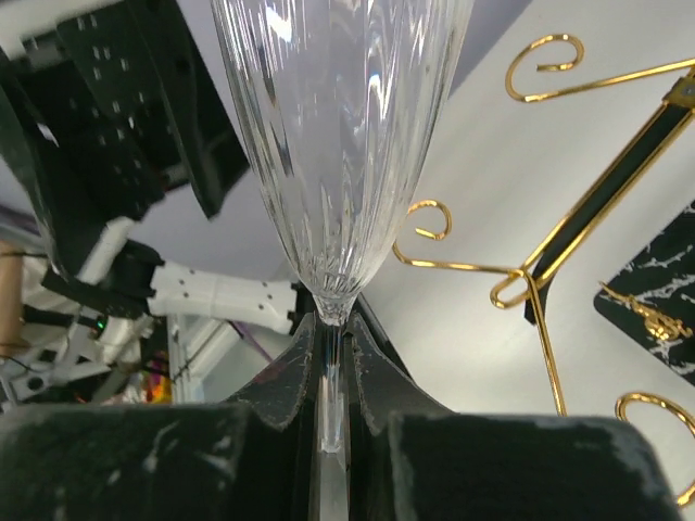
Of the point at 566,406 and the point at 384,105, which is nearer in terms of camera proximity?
the point at 384,105

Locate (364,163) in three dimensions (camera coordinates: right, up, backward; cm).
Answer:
(0.4, 2.5, -10.7)

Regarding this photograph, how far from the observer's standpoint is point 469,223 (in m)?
0.645

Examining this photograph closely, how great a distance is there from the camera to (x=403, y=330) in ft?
2.143

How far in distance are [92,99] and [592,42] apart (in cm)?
67.4

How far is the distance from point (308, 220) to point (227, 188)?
4.94 inches

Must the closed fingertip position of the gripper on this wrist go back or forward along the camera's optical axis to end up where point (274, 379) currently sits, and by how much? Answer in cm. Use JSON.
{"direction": "back", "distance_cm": 6.1}

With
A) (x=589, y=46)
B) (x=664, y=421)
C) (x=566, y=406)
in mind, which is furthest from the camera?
(x=589, y=46)

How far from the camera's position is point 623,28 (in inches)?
23.22

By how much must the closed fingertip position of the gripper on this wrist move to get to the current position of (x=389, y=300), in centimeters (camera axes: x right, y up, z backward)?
(7.2, -3.9, -55.0)

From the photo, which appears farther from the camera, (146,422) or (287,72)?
(287,72)

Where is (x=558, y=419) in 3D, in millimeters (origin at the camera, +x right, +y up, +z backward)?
(17, -13, -34)

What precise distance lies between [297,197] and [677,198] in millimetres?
510

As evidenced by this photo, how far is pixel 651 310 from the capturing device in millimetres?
416

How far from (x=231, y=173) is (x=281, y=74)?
142 mm

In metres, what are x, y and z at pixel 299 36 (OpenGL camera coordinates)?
(-0.011, 0.052, -0.097)

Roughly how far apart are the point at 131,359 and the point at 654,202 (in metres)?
1.676

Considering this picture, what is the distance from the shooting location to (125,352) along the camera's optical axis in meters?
1.510

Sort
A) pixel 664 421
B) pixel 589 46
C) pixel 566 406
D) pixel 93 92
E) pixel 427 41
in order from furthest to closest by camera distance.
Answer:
pixel 589 46, pixel 566 406, pixel 664 421, pixel 93 92, pixel 427 41

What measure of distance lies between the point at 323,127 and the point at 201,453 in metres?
0.087

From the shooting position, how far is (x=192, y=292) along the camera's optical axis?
22.26 inches

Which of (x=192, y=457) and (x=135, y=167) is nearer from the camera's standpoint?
(x=192, y=457)

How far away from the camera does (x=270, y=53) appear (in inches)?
3.94

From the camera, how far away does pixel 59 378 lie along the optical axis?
0.762m

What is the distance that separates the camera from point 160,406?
0.034m

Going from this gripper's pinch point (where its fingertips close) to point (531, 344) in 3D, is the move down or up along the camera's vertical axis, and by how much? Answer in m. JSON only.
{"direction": "down", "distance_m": 0.076}

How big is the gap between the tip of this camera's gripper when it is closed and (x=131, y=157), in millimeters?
167
